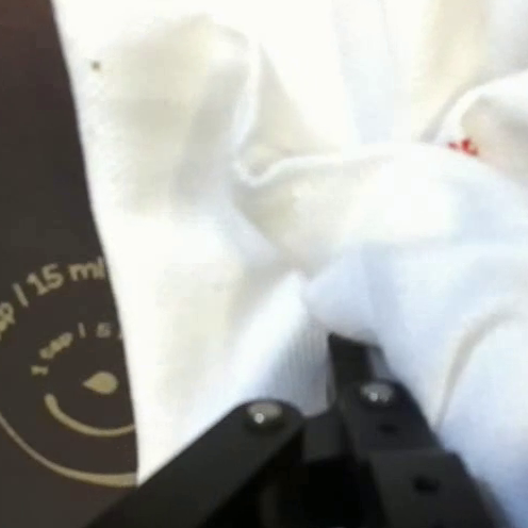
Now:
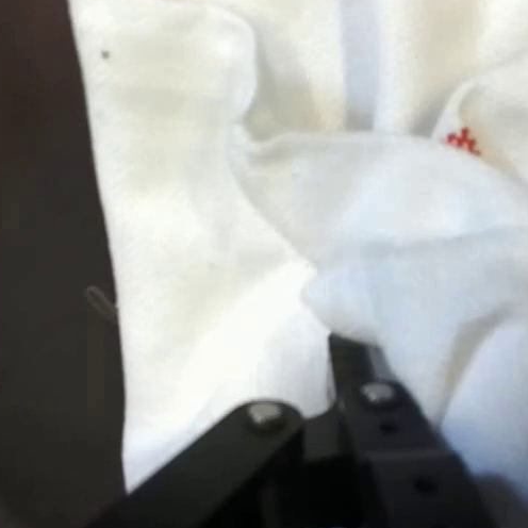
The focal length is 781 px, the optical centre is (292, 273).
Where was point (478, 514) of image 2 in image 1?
on the gripper
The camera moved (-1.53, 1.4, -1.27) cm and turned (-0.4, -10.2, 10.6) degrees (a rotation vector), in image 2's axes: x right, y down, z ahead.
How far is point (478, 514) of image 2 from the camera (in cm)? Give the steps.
Same point in image 1: it moves with the camera, so can't triangulate
Estimated depth ≈ 9.3 cm
